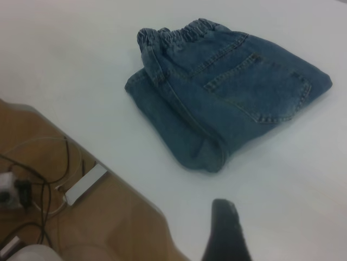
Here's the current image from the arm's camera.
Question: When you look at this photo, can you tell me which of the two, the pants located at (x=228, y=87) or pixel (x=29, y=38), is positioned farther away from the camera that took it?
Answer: pixel (x=29, y=38)

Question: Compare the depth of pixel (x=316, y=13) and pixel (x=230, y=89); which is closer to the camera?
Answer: pixel (x=230, y=89)

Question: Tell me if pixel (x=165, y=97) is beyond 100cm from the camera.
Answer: no

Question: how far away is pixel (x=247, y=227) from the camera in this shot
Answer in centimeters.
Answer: roughly 39.9cm

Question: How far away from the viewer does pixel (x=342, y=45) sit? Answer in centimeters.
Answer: roughly 55.3cm

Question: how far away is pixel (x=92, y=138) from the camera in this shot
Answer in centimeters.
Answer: roughly 49.6cm

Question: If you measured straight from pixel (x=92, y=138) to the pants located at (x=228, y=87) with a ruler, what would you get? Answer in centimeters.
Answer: roughly 22.3cm

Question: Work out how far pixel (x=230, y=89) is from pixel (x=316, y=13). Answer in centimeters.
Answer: roughly 24.8cm

